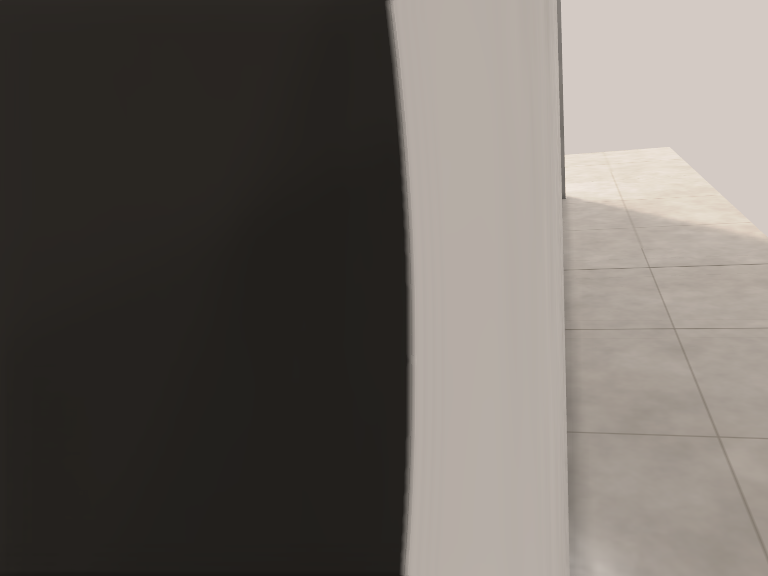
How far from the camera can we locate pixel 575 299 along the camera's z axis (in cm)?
229.7

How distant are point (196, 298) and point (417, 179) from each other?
0.142 m

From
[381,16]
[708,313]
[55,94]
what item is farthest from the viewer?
[708,313]

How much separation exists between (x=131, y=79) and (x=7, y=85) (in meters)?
0.033

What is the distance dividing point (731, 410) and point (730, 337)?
427 millimetres

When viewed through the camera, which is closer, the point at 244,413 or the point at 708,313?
the point at 244,413

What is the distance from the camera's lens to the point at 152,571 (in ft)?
0.447

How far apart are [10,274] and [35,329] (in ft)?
0.034

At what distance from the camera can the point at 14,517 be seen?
10.3 centimetres

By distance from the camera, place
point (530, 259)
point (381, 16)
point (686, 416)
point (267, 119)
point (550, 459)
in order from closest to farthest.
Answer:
point (530, 259) < point (550, 459) < point (267, 119) < point (381, 16) < point (686, 416)

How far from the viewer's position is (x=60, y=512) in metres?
0.112

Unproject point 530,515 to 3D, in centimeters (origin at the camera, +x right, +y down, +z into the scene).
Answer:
(1.7, 2.6, 7.6)

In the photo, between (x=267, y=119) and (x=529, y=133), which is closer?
(x=529, y=133)

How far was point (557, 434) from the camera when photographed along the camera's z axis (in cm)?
26.9

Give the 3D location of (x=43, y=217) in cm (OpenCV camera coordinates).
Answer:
(-5.7, -1.2, 11.0)

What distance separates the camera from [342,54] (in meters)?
0.264

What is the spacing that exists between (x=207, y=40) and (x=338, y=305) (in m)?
0.116

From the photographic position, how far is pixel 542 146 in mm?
161

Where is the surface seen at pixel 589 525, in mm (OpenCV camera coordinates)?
(383, 443, 1217)

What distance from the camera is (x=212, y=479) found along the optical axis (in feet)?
0.525

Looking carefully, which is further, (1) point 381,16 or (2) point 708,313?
(2) point 708,313

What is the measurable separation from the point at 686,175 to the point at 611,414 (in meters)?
2.980

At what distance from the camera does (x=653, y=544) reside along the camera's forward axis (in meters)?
1.153
